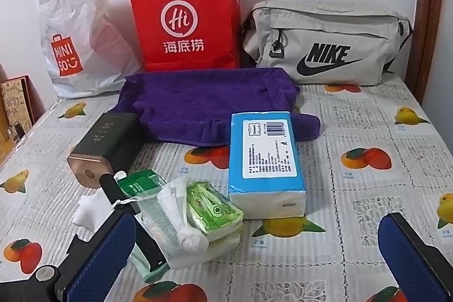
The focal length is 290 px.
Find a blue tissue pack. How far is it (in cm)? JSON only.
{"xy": [265, 176], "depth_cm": 33.0}
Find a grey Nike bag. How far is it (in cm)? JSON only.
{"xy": [322, 42], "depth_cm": 57.4}
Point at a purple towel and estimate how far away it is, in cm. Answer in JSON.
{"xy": [187, 107], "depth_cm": 55.6}
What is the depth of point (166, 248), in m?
0.269
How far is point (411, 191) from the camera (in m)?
0.365
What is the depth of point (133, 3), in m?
0.554
